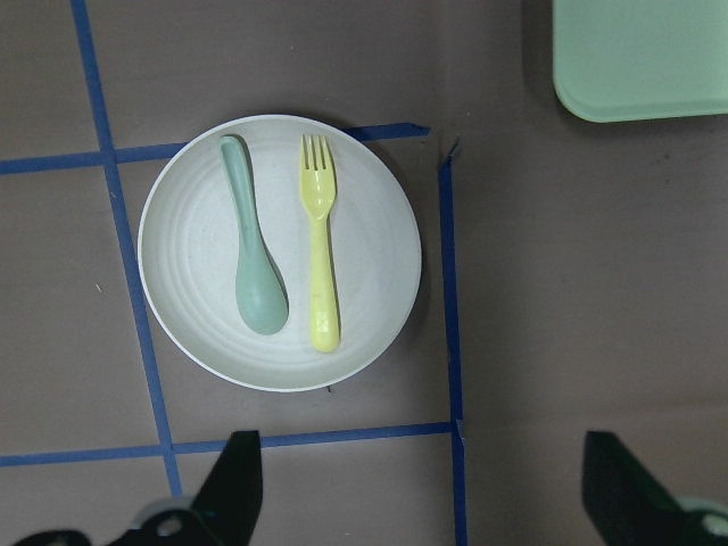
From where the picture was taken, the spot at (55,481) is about 40.8 cm away.
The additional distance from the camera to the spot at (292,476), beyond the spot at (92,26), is 8.7 cm.
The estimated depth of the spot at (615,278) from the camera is 39.3 cm.
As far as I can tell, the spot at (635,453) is 43.1 cm from the camera.
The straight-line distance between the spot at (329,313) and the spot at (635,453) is 28.0 cm.
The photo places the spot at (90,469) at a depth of 40.7 cm.
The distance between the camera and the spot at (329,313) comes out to 37.6 cm.
